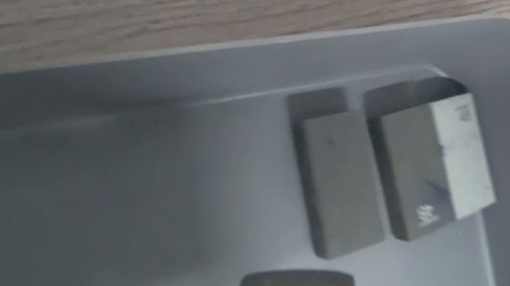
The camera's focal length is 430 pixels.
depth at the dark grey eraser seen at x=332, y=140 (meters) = 0.15
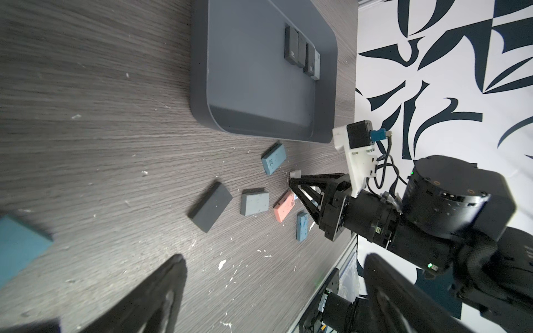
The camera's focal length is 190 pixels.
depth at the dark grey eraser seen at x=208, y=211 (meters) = 0.19
